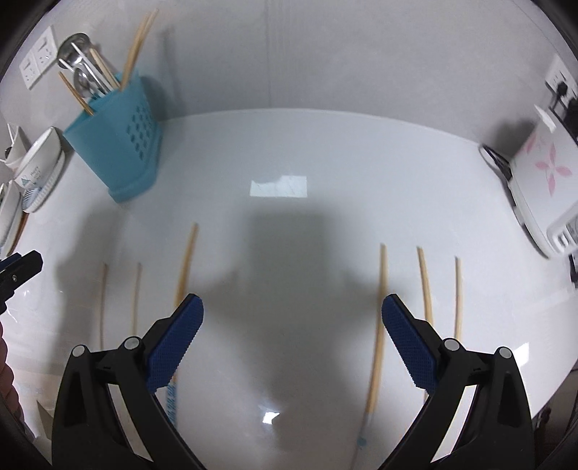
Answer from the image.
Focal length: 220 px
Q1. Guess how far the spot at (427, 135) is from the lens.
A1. 0.310m.

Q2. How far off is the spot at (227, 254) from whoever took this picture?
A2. 0.206m.

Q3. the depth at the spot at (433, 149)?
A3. 0.294m.

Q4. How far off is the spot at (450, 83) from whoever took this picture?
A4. 0.228m.

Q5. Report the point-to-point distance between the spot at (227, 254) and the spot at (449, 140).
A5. 0.417m.

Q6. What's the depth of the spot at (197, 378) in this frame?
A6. 0.152m.

